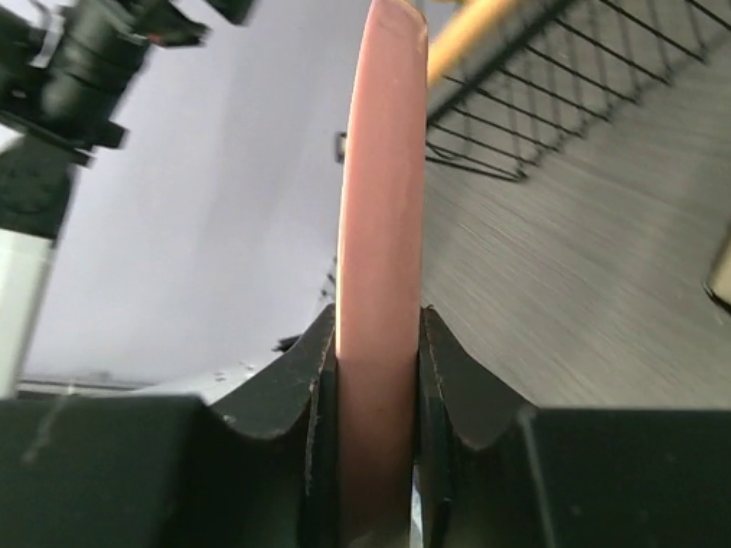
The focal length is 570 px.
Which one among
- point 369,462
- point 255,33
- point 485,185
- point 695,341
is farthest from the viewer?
point 255,33

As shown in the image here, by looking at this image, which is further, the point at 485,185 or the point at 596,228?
the point at 485,185

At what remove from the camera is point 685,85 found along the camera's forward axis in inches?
15.62

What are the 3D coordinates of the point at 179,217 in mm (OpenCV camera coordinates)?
(-257, -80, 793)

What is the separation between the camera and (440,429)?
68mm

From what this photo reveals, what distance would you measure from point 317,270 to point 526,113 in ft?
1.50

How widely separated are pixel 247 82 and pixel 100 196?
0.24m

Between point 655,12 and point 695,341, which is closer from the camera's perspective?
point 695,341

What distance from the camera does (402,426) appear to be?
0.10 meters

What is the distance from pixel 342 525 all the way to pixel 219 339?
84.5 centimetres

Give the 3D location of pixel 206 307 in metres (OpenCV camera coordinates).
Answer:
(-0.240, 0.051, 0.873)

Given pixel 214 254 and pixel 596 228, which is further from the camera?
pixel 214 254

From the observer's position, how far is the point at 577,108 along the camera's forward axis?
0.49 m

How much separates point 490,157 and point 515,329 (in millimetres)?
191

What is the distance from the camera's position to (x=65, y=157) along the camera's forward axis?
41.7cm

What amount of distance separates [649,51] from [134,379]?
0.81 metres

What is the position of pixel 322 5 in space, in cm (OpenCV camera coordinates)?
(-5.6, -35.0, 72.0)

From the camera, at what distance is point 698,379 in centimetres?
35.5

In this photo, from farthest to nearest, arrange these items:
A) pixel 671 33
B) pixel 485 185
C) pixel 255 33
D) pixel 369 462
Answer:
pixel 255 33 > pixel 485 185 > pixel 671 33 > pixel 369 462

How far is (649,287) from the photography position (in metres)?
0.40

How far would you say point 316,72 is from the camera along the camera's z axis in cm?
75.9

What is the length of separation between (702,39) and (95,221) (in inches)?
28.09

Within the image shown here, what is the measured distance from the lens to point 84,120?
16.52 inches
